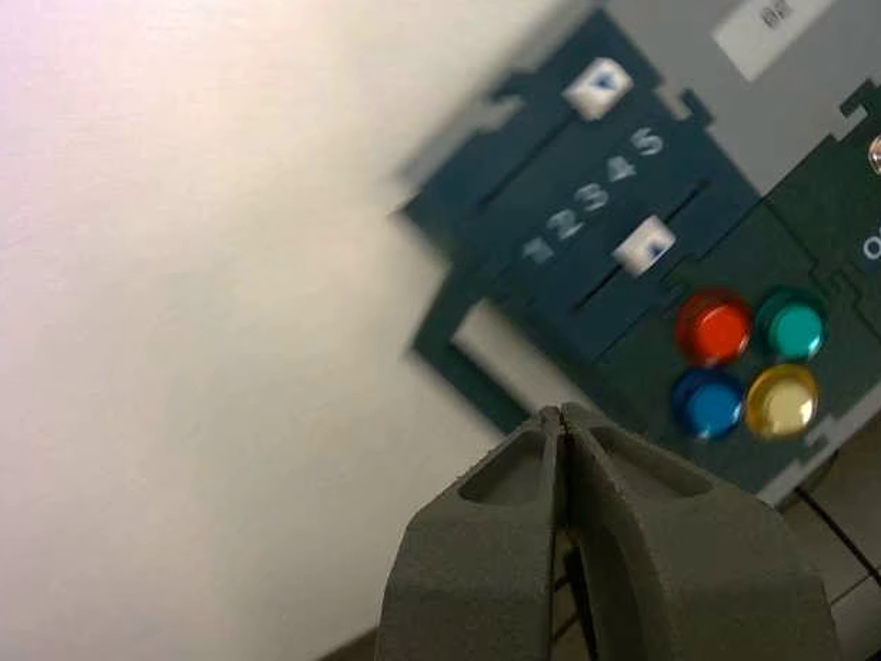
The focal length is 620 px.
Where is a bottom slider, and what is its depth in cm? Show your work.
Position in the image: (643, 241)
Edges: (623, 268), (666, 225)
Size in pixels = sqrt((666 - 623)^2 + (268 - 225)^2) = 61 px
Real size: about 2.4 cm
Depth = focal length * real size / size in pixels = 620 * 2.4 / 61 = 24.4 cm
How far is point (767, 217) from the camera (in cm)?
25.3
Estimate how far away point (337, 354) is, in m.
0.338
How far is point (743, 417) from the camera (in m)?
0.272
